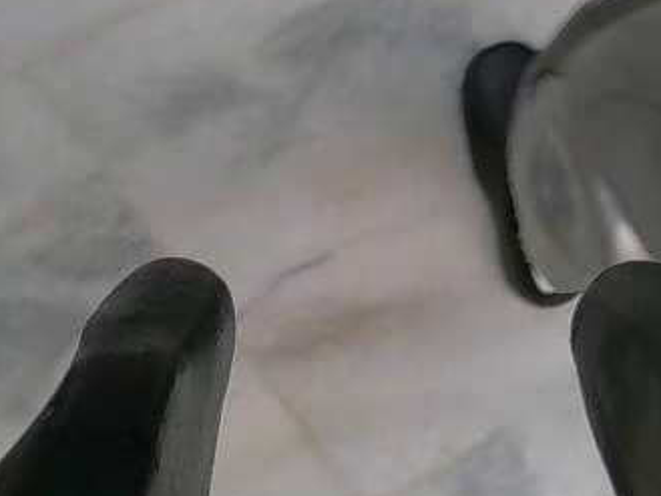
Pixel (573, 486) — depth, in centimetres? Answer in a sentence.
Relative to the camera, pixel (573, 486) sits at a depth of 62.7 centimetres.

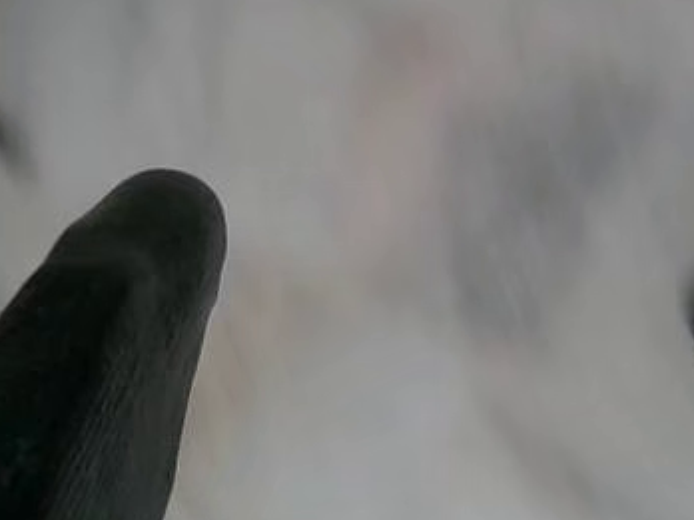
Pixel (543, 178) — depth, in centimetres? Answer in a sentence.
Relative to the camera, pixel (543, 178) sits at a depth of 59.5 centimetres.

